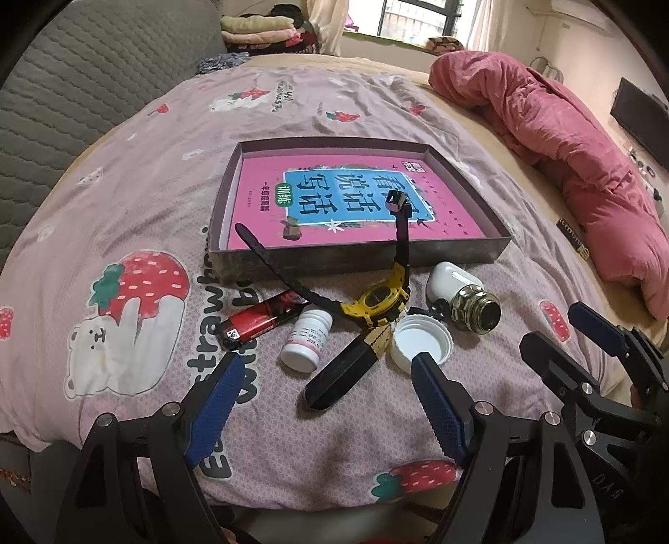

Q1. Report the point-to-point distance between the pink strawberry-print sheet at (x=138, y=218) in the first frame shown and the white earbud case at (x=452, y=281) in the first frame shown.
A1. 351 millimeters.

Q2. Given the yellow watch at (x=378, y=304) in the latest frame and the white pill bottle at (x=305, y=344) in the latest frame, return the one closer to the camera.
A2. The white pill bottle.

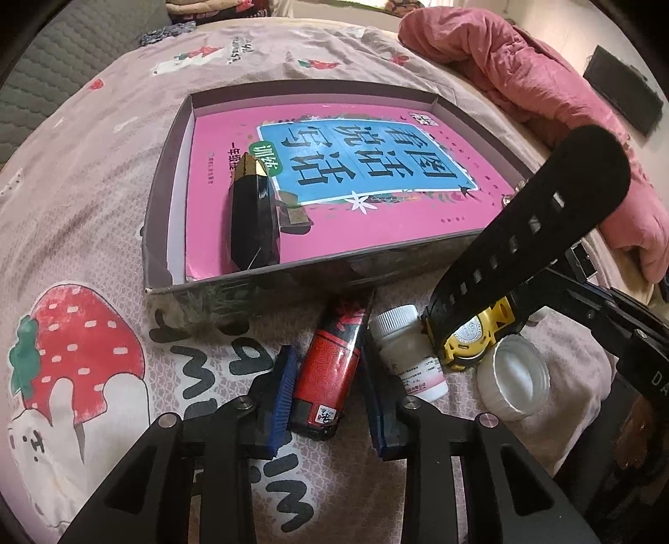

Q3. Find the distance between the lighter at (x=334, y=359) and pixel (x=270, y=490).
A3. 65 millimeters.

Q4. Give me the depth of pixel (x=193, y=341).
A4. 104 millimeters.

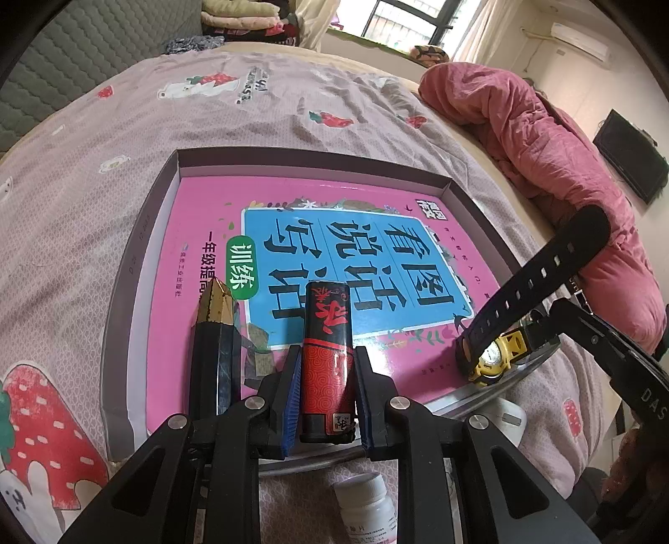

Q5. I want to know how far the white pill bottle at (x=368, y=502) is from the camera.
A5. 90 millimeters.

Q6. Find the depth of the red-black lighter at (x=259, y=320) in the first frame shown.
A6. 192 millimeters.

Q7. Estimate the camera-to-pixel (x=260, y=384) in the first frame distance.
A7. 168 millimeters.

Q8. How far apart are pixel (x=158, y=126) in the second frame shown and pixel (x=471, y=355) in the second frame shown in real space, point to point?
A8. 320 millimeters.

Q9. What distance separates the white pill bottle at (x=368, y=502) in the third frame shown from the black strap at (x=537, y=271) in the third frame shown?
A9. 126 millimeters.

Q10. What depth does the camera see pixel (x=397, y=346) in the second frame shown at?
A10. 111 millimeters.

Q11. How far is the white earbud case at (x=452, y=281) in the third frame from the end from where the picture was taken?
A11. 220 millimeters.

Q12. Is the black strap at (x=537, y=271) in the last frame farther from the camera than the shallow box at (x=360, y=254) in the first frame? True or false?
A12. False.

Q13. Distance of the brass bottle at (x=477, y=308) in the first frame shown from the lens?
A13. 188 millimeters.

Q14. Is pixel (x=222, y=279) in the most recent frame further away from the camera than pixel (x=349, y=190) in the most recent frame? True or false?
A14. False.

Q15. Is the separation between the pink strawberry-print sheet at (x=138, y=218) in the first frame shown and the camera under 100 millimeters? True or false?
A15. False.

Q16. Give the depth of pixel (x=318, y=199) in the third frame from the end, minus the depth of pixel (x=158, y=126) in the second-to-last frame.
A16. 102 millimeters.

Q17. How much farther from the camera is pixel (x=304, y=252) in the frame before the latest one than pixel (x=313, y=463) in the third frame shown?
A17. 39 millimeters.

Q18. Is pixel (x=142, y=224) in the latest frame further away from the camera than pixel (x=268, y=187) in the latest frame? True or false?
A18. False.

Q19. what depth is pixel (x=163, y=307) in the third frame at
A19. 123 millimeters.

